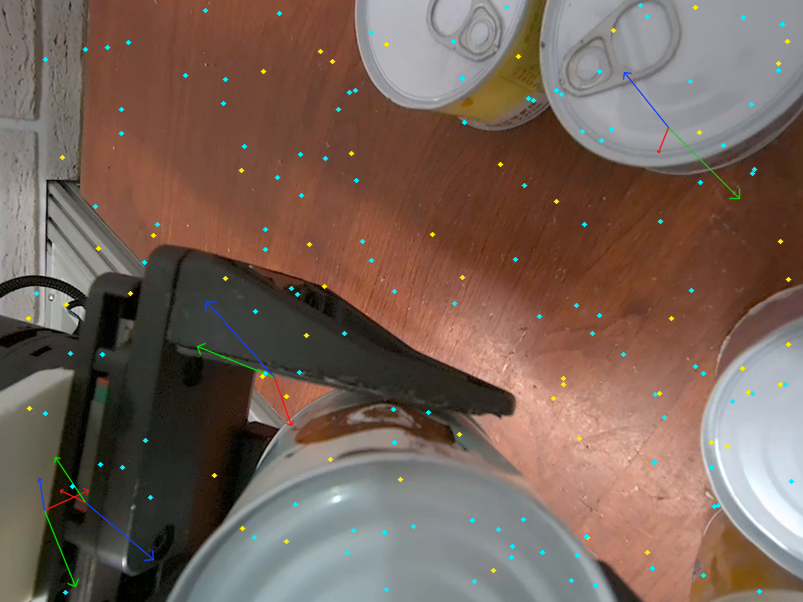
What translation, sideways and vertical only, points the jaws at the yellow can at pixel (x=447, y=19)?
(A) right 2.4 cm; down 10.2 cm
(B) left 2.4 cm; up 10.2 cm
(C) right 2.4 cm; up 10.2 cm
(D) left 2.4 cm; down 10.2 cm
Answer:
(C) right 2.4 cm; up 10.2 cm
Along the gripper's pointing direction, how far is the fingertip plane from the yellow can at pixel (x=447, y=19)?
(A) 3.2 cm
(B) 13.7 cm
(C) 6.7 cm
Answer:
(B) 13.7 cm
